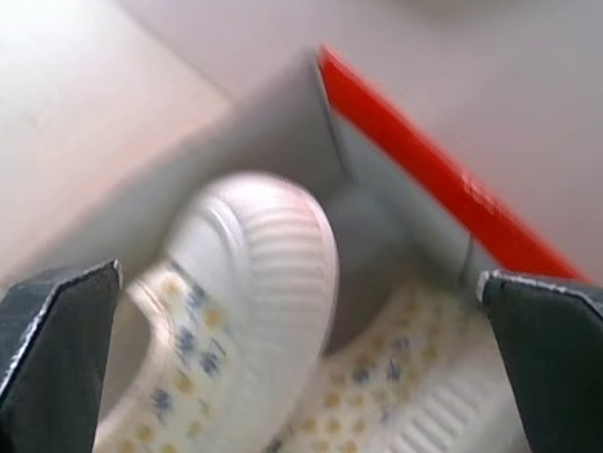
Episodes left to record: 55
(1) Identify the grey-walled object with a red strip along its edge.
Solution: It is an open box.
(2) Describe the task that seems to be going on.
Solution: Placing or picking up items in a container
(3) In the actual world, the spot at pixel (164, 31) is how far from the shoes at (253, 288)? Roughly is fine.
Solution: 8 in
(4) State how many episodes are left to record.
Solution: 55 episodes
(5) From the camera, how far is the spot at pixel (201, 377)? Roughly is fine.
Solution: 7 in
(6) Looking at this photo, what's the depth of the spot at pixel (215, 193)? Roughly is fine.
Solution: 8 in
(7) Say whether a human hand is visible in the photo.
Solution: No, none is visible.
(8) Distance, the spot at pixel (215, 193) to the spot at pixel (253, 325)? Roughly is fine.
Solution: 2 in
